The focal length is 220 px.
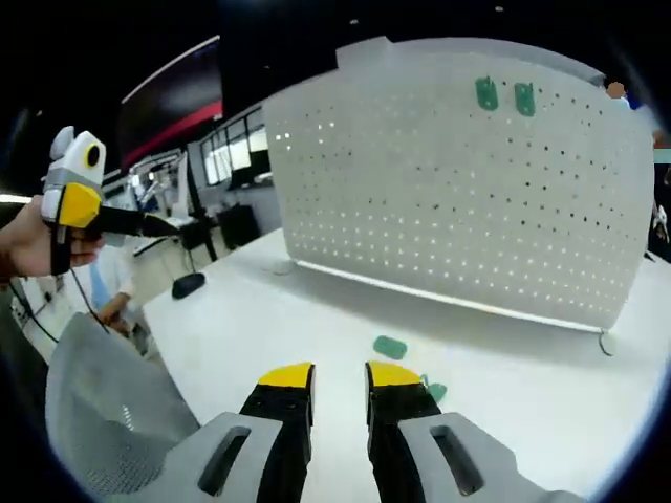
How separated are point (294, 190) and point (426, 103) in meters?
0.285

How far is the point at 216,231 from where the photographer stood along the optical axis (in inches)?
142.67

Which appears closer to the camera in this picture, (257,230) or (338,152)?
(338,152)

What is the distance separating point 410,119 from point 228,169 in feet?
17.693

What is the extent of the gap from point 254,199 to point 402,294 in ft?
8.513

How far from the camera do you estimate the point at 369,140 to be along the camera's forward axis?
0.285m

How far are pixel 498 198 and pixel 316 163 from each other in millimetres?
288

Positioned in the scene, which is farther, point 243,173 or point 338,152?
point 243,173

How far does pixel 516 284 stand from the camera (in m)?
0.249

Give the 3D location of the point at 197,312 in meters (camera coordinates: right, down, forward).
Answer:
(-0.283, 0.107, 0.369)

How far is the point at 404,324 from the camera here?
30.5 cm

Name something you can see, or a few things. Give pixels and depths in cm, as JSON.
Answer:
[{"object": "pegboard", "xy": [461, 199], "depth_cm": 25.3}]

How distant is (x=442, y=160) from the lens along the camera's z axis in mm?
244

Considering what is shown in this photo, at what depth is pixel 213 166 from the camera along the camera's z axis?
449.7 centimetres

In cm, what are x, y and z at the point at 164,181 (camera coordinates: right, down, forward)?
(-353.9, -156.3, 323.4)

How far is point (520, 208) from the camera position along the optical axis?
0.680 feet

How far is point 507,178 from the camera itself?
20.3 centimetres

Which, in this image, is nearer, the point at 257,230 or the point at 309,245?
the point at 309,245
